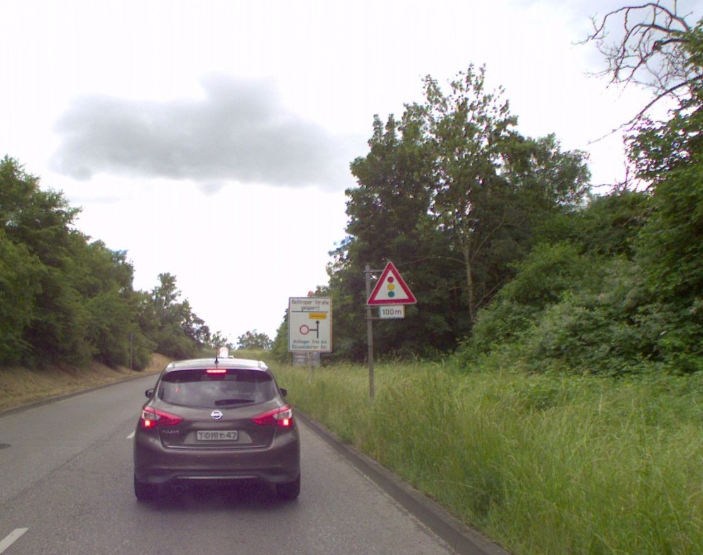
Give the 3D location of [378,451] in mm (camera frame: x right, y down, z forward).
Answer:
(297, 2252, 8064)

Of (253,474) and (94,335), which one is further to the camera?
(94,335)

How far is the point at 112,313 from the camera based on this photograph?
32915 mm

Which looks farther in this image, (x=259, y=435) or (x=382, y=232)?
(x=382, y=232)

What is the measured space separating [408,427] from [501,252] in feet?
77.4

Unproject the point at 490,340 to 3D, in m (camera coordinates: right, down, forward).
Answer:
(4.59, 2.29, 22.92)

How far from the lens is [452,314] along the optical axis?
106 ft

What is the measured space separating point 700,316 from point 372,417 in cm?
835

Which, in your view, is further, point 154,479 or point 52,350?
point 52,350

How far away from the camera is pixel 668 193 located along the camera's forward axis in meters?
16.2

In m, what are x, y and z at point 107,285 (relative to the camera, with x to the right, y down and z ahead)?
(-15.97, 0.37, 37.75)

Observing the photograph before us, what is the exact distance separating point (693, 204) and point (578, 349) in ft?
12.6

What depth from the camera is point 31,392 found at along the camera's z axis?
19826 millimetres

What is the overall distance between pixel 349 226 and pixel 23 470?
26.2 m

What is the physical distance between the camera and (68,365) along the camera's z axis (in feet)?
92.2

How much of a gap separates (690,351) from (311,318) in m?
12.0

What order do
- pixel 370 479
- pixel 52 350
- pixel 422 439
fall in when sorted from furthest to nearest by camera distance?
pixel 52 350, pixel 370 479, pixel 422 439

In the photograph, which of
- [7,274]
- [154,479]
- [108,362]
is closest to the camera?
[154,479]

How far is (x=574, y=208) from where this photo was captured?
3758 cm

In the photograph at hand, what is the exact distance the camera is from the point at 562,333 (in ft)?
52.3

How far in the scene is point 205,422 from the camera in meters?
5.81

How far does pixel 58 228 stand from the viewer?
23.1 metres

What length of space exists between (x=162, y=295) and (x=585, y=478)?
75876 mm
